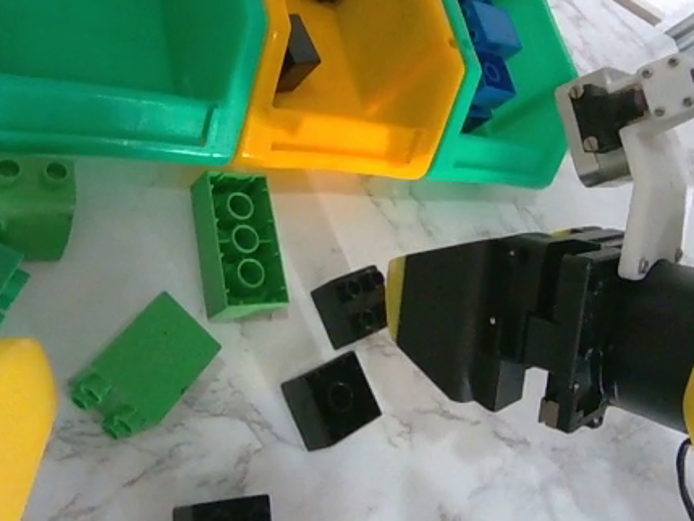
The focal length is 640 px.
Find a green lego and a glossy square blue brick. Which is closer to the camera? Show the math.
Green lego: at (238, 241), depth ~ 29.2 cm
Glossy square blue brick: at (492, 34), depth ~ 40.3 cm
Depths: 29.2 < 40.3
Answer: green lego
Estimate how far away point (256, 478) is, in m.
0.261
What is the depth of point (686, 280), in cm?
20.5
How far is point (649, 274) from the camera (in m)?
0.211
